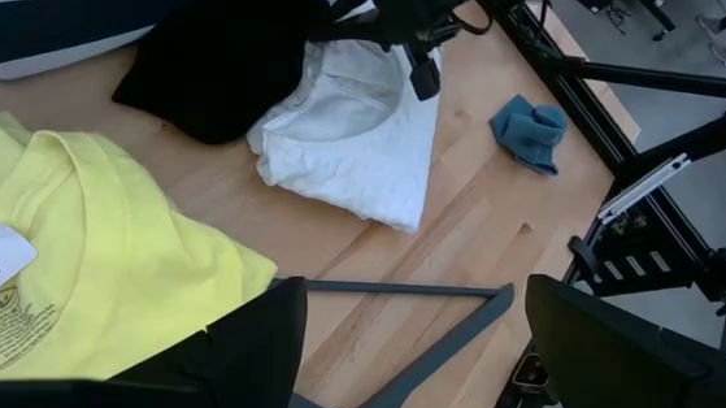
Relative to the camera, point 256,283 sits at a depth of 33.1 cm.
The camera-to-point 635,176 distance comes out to 67.5 cm.
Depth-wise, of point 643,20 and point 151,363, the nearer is point 151,363.
